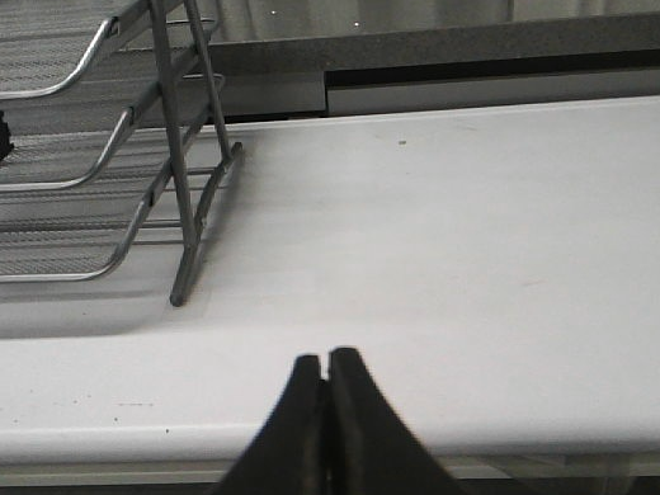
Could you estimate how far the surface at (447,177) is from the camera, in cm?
57.3cm
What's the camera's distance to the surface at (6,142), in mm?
420mm
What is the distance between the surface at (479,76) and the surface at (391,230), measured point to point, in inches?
12.2in
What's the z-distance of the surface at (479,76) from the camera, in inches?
28.4in
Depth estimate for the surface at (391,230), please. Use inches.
19.8in
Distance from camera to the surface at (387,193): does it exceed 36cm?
Yes
